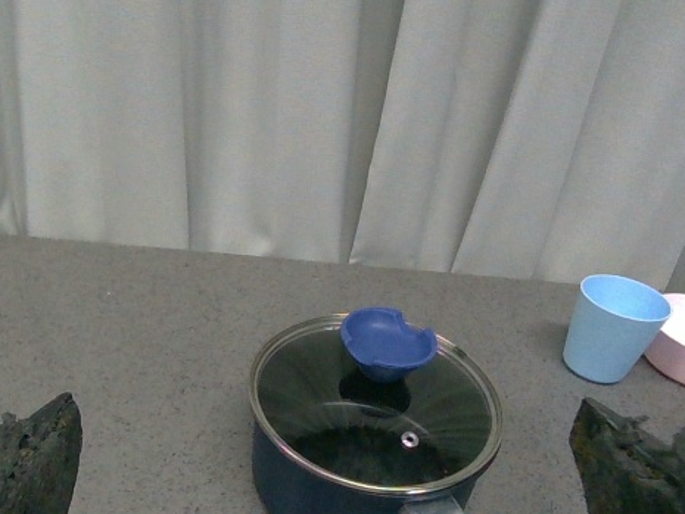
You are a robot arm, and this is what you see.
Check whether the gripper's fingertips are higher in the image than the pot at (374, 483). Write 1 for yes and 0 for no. 1
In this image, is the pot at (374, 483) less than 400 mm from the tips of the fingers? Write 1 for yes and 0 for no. 1
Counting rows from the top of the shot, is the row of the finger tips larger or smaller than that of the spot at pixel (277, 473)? smaller
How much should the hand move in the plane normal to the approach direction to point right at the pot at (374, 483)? right: 50 mm, down: 183 mm
